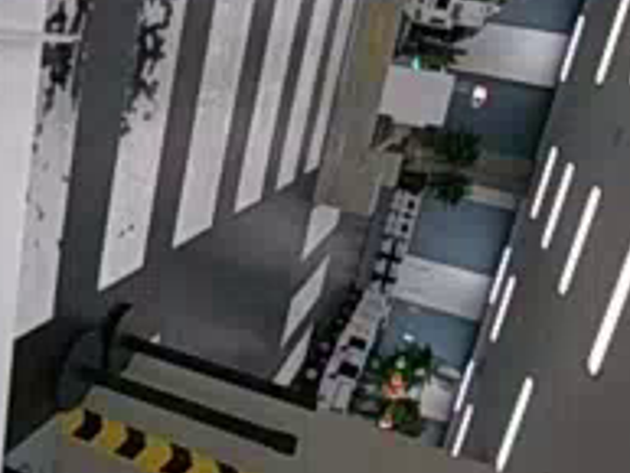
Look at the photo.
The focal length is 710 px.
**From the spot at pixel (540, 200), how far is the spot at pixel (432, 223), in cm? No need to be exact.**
321 centimeters

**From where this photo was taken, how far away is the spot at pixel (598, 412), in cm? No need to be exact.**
598 centimeters

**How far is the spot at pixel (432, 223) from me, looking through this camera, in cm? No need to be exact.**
1543 centimeters

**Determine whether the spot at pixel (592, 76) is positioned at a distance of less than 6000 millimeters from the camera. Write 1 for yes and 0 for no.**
0

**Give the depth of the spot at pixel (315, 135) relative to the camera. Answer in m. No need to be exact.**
6.01 meters

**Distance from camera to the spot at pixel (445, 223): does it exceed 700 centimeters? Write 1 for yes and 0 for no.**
1

